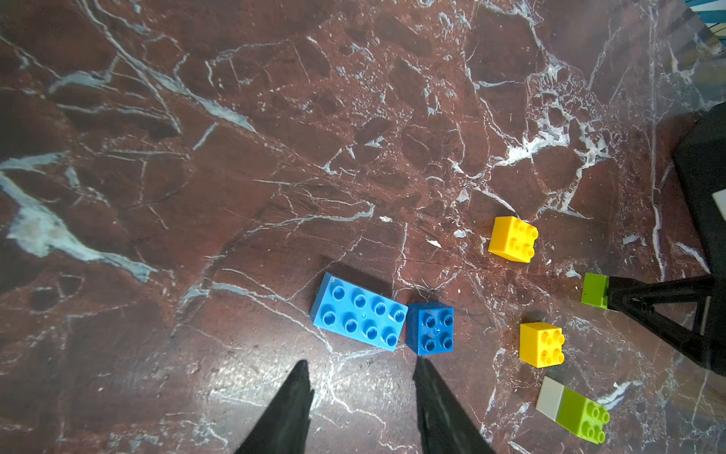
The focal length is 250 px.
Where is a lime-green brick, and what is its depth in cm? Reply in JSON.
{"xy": [582, 416], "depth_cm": 22.4}
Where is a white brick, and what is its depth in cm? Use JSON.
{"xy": [549, 397], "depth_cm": 25.0}
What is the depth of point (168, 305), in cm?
15.4
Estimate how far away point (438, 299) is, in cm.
21.9
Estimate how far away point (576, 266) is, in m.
0.280
